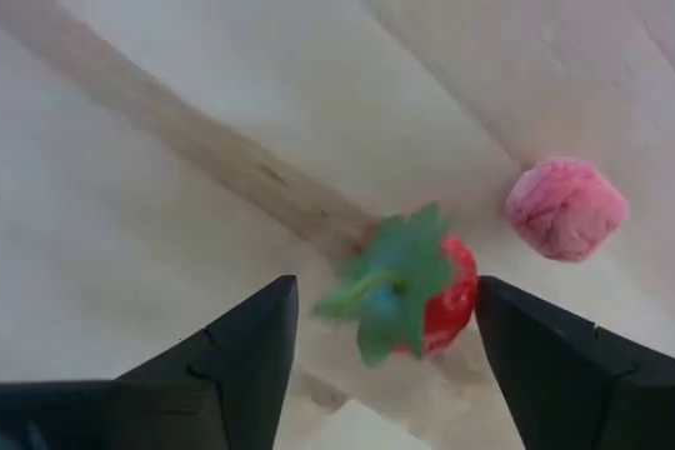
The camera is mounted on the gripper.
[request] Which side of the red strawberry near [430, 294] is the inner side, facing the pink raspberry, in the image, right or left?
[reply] right
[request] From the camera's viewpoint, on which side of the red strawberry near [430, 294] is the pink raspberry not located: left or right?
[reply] left
